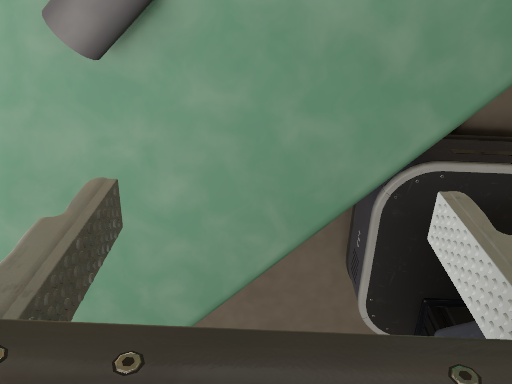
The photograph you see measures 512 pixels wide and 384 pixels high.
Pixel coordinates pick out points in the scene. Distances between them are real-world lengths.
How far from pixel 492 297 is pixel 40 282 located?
0.370 ft

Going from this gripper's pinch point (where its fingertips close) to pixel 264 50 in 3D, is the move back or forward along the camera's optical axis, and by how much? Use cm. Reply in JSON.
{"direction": "forward", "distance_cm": 19.7}

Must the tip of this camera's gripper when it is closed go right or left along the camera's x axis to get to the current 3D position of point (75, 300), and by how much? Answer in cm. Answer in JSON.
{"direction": "left", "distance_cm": 5.6}

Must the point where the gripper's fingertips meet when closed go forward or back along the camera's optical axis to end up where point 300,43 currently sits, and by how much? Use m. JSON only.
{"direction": "forward", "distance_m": 0.195}

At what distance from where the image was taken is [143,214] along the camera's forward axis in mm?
428

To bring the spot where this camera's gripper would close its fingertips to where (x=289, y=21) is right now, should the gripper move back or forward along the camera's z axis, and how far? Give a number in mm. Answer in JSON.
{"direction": "forward", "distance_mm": 188}

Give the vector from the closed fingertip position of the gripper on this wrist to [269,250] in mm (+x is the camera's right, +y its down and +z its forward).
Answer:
(6, 50, 279)

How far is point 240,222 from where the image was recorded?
42.9cm

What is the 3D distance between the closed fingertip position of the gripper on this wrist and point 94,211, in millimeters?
62

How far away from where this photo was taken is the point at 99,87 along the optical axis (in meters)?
0.38

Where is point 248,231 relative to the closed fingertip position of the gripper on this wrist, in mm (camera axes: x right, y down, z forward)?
(-14, 31, 270)

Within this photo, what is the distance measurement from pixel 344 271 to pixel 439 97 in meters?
1.02

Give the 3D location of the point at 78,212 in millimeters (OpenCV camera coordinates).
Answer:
(-53, 6, 135)

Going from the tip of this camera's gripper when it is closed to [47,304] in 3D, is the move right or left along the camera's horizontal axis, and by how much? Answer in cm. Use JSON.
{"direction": "left", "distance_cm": 5.6}

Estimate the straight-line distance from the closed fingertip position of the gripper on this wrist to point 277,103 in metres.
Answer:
0.23

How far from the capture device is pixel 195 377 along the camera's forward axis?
6.7 cm

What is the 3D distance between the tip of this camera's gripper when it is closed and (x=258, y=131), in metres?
0.23

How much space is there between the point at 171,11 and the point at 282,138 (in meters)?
0.13

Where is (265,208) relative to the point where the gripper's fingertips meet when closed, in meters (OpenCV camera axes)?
(0.002, 0.009, 0.259)

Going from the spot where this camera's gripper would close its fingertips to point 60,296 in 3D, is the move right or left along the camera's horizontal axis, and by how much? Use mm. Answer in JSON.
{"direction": "left", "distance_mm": 57}
